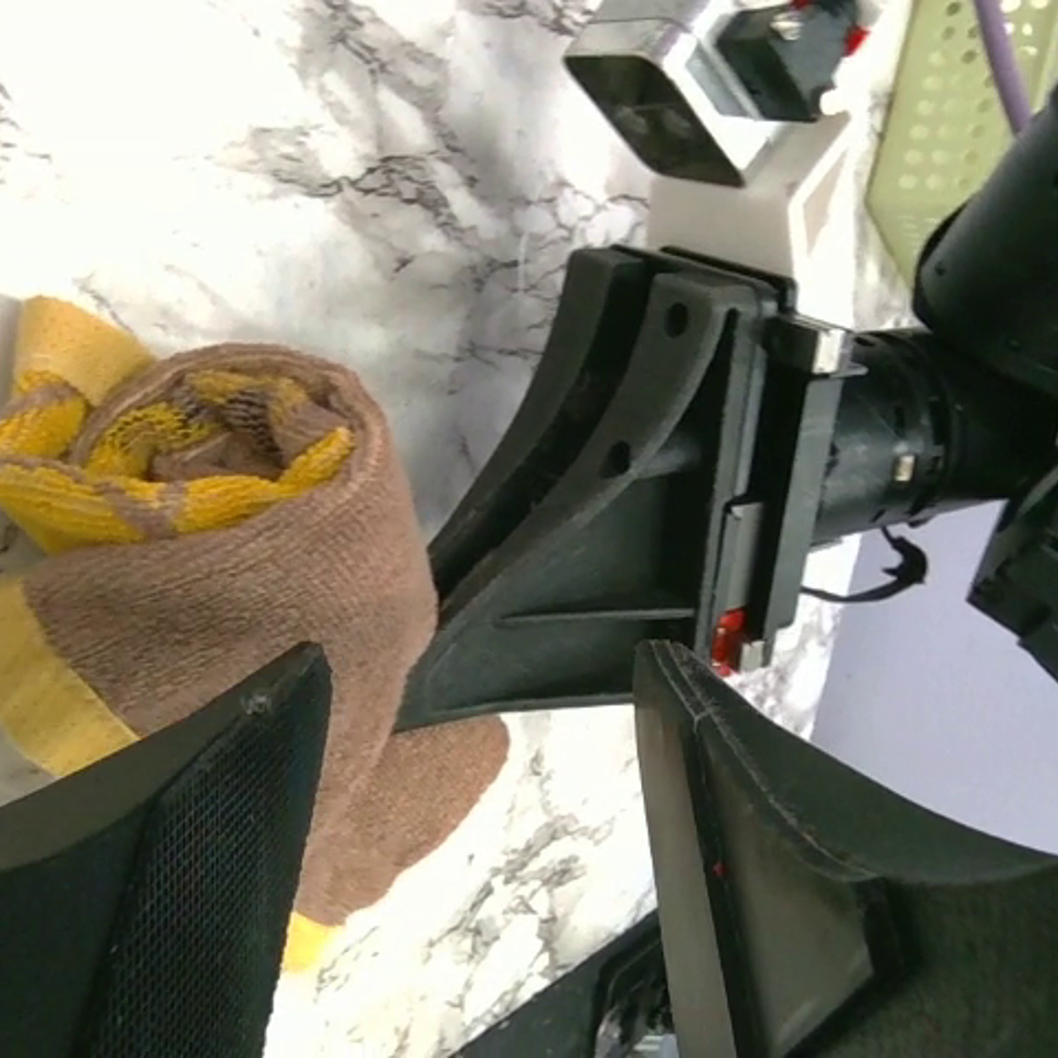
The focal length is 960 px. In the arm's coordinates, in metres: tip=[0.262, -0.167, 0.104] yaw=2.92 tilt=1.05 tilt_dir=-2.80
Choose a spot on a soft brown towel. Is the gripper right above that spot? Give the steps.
Soft brown towel: pixel (223, 616)
Spot straight below the gripper: (308, 600)
Offset right in the image ≈ -0.015 m
Offset up in the image ≈ 0.002 m
Image right, in the arm's axes = (cos(yaw), sin(yaw)) = (cos(2.92), sin(2.92)) = (-0.976, 0.220)
Image up, in the arm's axes = (-sin(yaw), cos(yaw)) = (-0.220, -0.976)
Move = offset right · image right + offset up · image up = -0.015 · (-0.976, 0.220) + 0.002 · (-0.220, -0.976) = (0.014, -0.005) m
Target = tip + move = (0.262, -0.167) + (0.014, -0.005) = (0.276, -0.172) m
Distance to move = √(0.014² + (-0.005)²) = 0.015 m
Lined up (within 0.02 m)? 0.015 < 0.02, so yes
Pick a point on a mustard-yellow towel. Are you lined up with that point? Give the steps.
Mustard-yellow towel: pixel (60, 497)
Spot straight below the gripper: (308, 600)
Offset right in the image ≈ -0.026 m
Offset up in the image ≈ 0.022 m
Image right, in the arm's axes = (cos(yaw), sin(yaw)) = (cos(2.92), sin(2.92)) = (-0.976, 0.220)
Image up, in the arm's axes = (-sin(yaw), cos(yaw)) = (-0.220, -0.976)
Move = offset right · image right + offset up · image up = -0.026 · (-0.976, 0.220) + 0.022 · (-0.220, -0.976) = (0.021, -0.027) m
Target = tip + move = (0.262, -0.167) + (0.021, -0.027) = (0.283, -0.194) m
Distance to move = √(0.021² + (-0.027)²) = 0.034 m
Lined up (within 0.02 m)? 0.034 ≥ 0.02, so no
